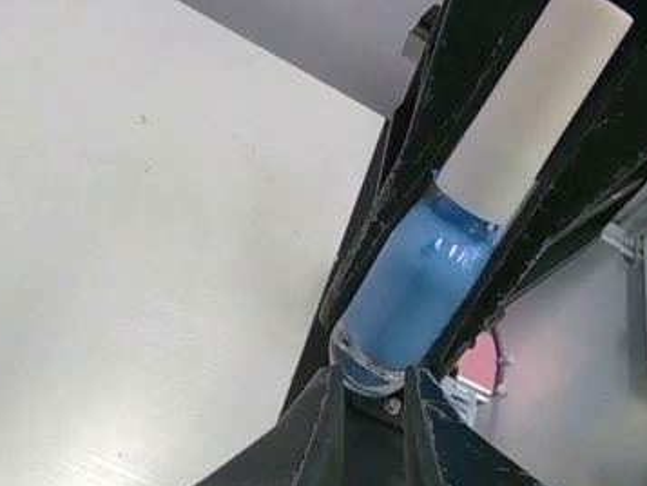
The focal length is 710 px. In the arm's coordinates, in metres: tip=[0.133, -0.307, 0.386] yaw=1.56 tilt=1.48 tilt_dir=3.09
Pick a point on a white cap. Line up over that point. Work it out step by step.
White cap: pixel (495, 162)
Going straight down, the gripper lands at: (371, 383)
Offset right in the picture: about 0.008 m
Offset up in the picture: about 0.031 m
Picture right, in the arm's axes = (cos(yaw), sin(yaw)) = (cos(1.56), sin(1.56)) = (0.011, 1.000)
Picture up, in the arm's axes = (-sin(yaw), cos(yaw)) = (-1.000, 0.011)
Move = offset right * picture right + offset up * picture up = 0.008 * (0.011, 1.000) + 0.031 * (-1.000, 0.011) = (-0.031, 0.008) m
Goal = tip + move = (0.133, -0.307) + (-0.031, 0.008) = (0.102, -0.299) m
Distance to move = sqrt((-0.031)^2 + 0.008^2) = 0.032 m
Lined up already (within 0.02 m)? 0.032 >= 0.02, so no
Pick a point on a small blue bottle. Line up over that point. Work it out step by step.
Small blue bottle: pixel (435, 252)
Going straight down, the gripper lands at: (371, 383)
Offset right in the picture: about 0.003 m
Offset up in the picture: about 0.019 m
Picture right, in the arm's axes = (cos(yaw), sin(yaw)) = (cos(1.56), sin(1.56)) = (0.011, 1.000)
Picture up, in the arm's axes = (-sin(yaw), cos(yaw)) = (-1.000, 0.011)
Move = offset right * picture right + offset up * picture up = 0.003 * (0.011, 1.000) + 0.019 * (-1.000, 0.011) = (-0.019, 0.003) m
Goal = tip + move = (0.133, -0.307) + (-0.019, 0.003) = (0.114, -0.304) m
Distance to move = sqrt((-0.019)^2 + 0.003^2) = 0.019 m
Lined up already (within 0.02 m)? 0.019 < 0.02, so yes
